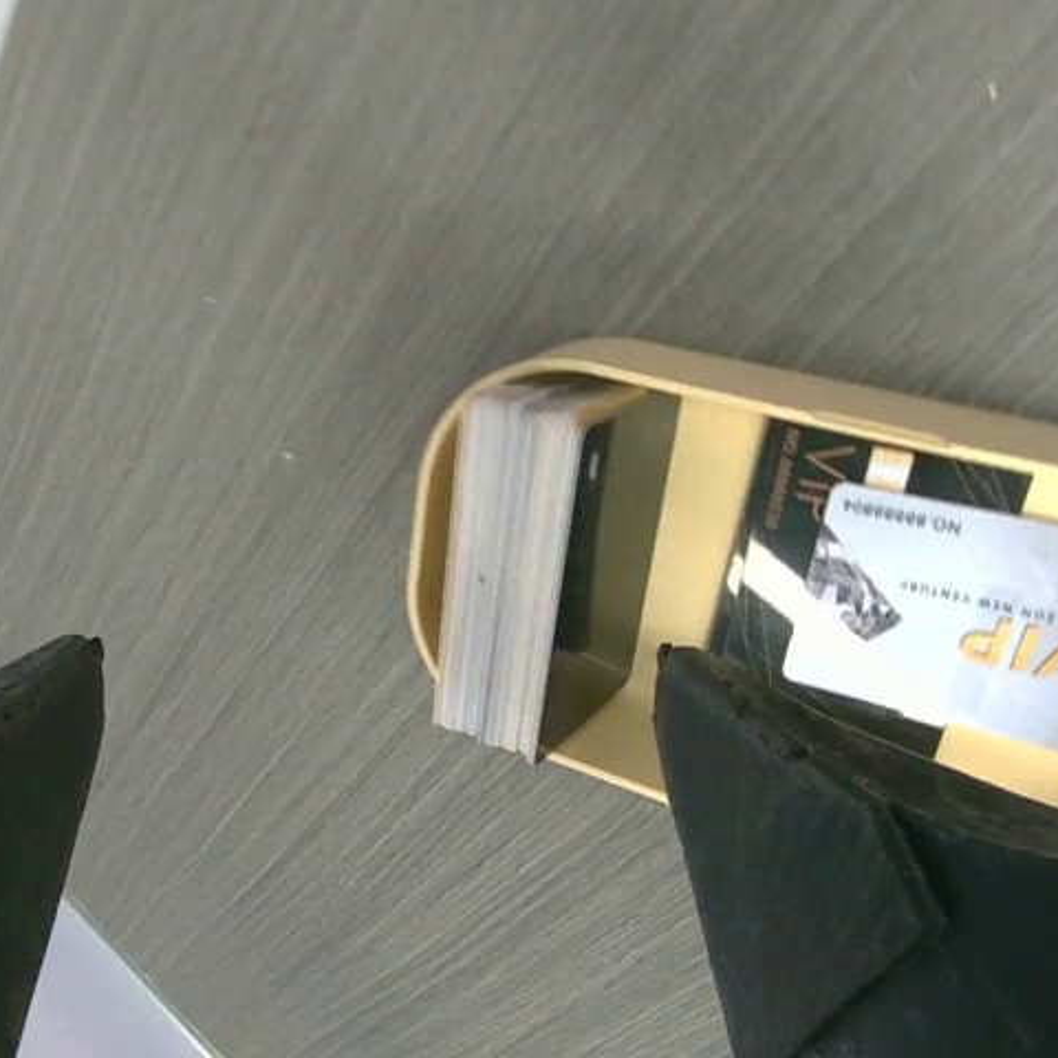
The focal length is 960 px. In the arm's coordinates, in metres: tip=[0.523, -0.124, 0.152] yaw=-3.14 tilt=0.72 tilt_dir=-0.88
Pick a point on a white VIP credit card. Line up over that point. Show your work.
White VIP credit card: pixel (1043, 633)
Where the gripper would land: (537, 524)
Offset right in the picture ~ 0.102 m
Offset up in the picture ~ -0.025 m
Picture right, in the arm's axes = (cos(yaw), sin(yaw)) = (cos(-3.14), sin(-3.14)) = (-1.000, -0.002)
Picture up, in the arm's axes = (-sin(yaw), cos(yaw)) = (0.002, -1.000)
Move = offset right * picture right + offset up * picture up = 0.102 * (-1.000, -0.002) + (-0.025) * (0.002, -1.000) = (-0.102, 0.025) m
New position = tip + move = (0.523, -0.124) + (-0.102, 0.025) = (0.421, -0.099) m
Length of the move = sqrt((-0.102)**2 + 0.025**2) = 0.105 m
Already lined up (within 0.02 m)? 0.105 >= 0.02, so no
